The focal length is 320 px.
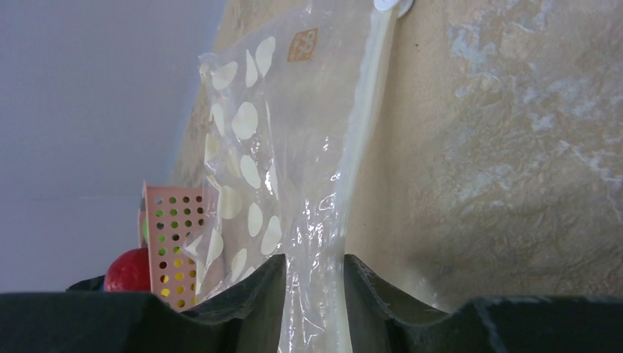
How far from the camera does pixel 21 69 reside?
0.423m

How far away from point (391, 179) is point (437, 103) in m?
0.041

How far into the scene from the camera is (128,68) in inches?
18.21

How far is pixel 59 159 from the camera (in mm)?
659

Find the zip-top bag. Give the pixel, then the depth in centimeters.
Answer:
[250,147], 25.2 centimeters

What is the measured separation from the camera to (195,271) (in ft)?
1.202

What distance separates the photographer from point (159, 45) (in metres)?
0.435

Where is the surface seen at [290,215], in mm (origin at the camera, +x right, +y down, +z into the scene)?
(-17, 22, 204)

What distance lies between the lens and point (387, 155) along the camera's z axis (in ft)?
0.513

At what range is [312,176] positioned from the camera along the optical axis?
0.605 ft

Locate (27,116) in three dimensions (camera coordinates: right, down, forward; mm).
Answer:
(-472, -104, 514)

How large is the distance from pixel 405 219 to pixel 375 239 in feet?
0.081

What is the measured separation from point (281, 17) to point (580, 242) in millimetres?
208

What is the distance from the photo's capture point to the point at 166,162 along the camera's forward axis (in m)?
0.772

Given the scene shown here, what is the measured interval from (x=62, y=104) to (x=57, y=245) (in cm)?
48.8

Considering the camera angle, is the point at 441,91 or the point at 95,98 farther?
the point at 95,98

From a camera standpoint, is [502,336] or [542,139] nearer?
[502,336]

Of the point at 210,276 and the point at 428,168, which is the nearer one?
the point at 428,168
